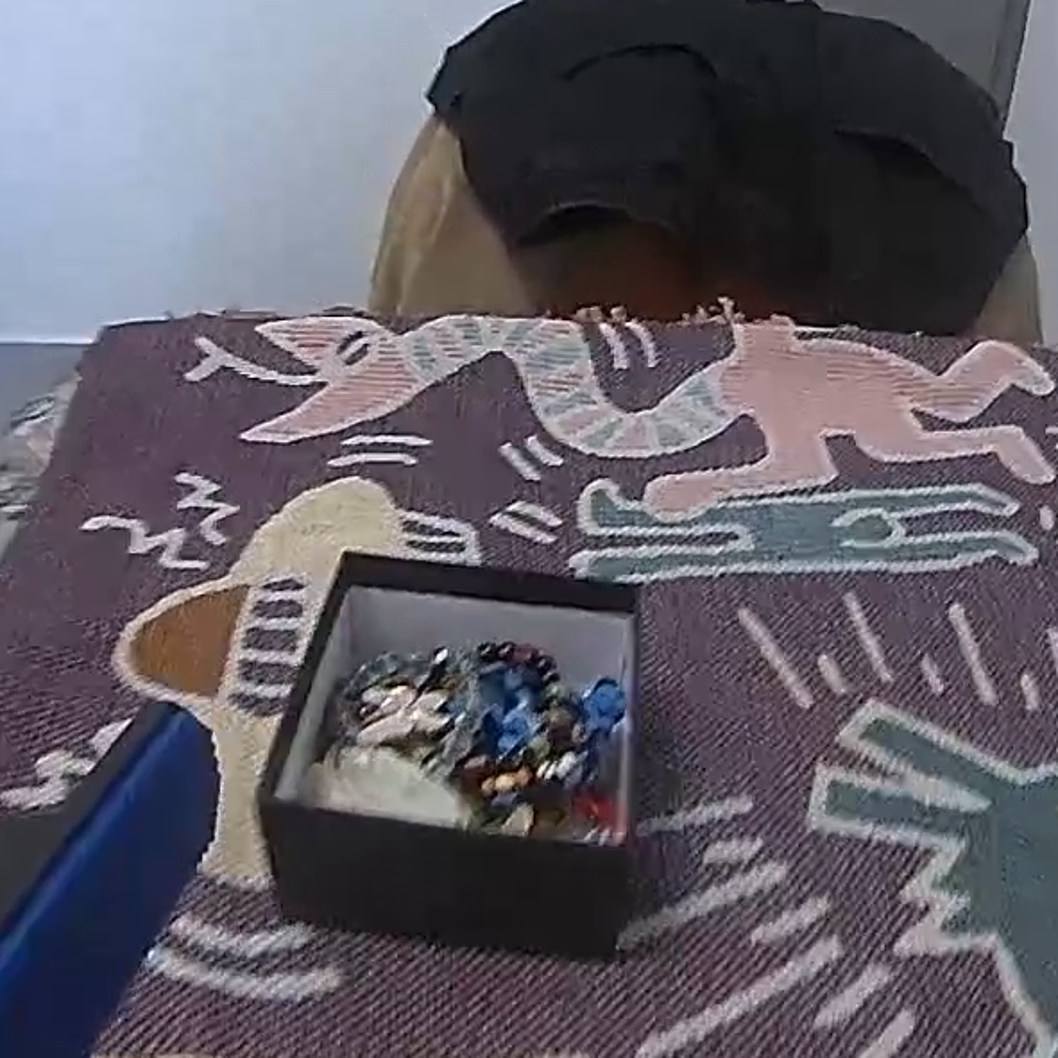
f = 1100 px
In the frame, is the black jewelry box at (371, 874) to the right or to the left of the black cloth at (819, 154)?
Left
Okay, so there's the black jewelry box at (371, 874). Is the black cloth at (819, 154) closer to the camera than that, or farther?
Farther
To get to the black jewelry box at (371, 874), what vertical direction in the photo does the black cloth at (819, 154) need to move in?
Down
